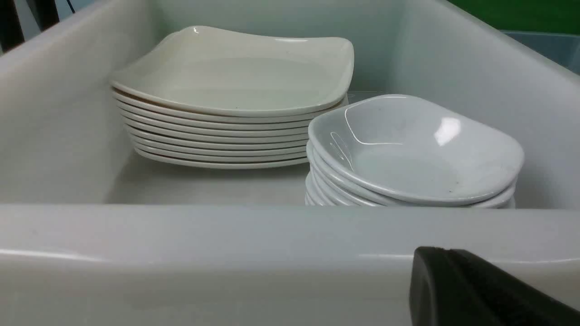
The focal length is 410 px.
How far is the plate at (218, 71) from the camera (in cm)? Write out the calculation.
True span ≈ 23.8 cm
Edge pixels: (131, 63), (349, 82)
Apparent span = √((349 − 131)² + (82 − 63)²) = 219 px
Distance from the camera = focal length × true span ÷ apparent span = 410 × 23.8 ÷ 219 = 44.6 cm
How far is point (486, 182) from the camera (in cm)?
25.3
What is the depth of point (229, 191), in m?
0.413
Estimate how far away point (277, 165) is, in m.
0.409
